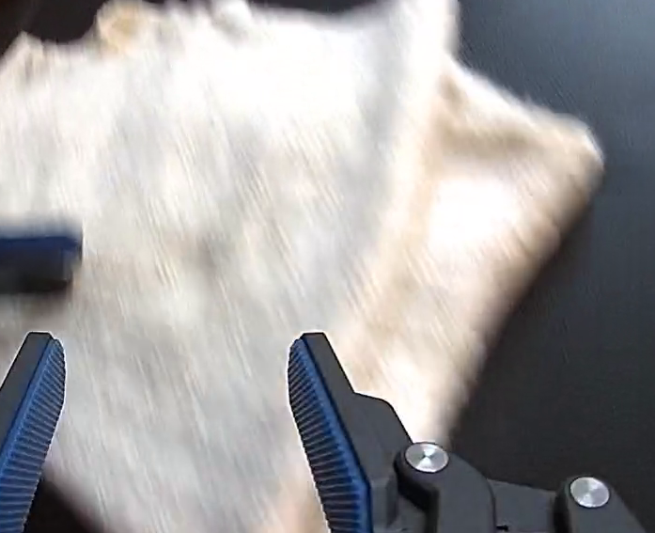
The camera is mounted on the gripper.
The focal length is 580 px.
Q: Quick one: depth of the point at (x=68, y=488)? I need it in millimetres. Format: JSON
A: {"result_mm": 204}
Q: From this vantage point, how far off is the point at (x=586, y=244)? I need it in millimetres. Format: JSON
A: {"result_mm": 176}
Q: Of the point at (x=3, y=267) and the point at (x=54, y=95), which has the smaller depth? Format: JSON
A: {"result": "point at (x=3, y=267)"}
